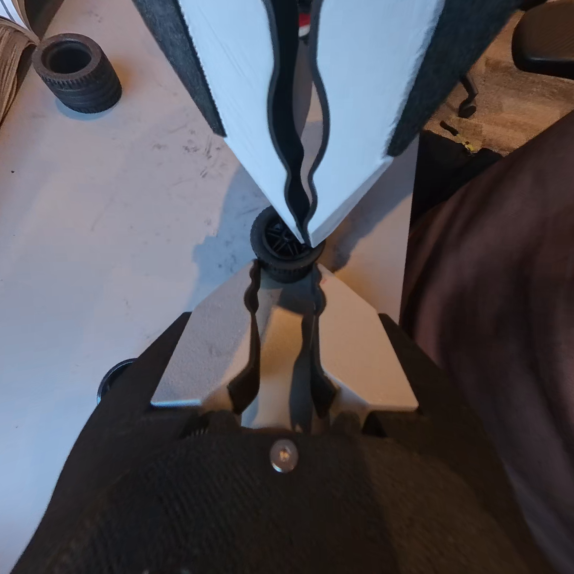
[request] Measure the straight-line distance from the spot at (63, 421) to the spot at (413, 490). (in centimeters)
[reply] Approximately 16.6 cm
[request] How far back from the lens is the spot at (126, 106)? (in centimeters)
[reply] Approximately 17.7 cm
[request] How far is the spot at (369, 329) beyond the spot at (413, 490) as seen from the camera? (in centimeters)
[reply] Approximately 4.1 cm
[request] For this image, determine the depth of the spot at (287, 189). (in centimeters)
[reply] Approximately 9.5 cm
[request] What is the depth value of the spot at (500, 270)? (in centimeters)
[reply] Approximately 15.4 cm
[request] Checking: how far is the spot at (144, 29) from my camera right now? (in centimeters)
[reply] Approximately 19.6 cm
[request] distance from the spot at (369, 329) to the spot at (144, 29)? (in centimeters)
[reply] Approximately 28.9 cm
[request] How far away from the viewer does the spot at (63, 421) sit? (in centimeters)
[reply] Approximately 12.6 cm
